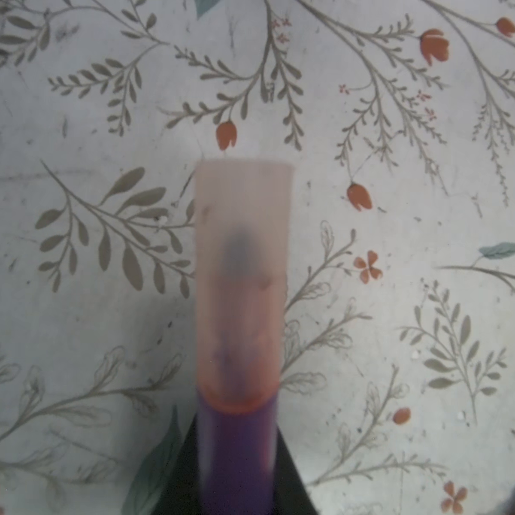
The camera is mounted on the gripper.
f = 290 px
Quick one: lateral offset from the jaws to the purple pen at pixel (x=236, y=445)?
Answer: 0.001 metres right, roughly.
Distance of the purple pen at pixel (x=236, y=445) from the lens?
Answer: About 0.075 metres.
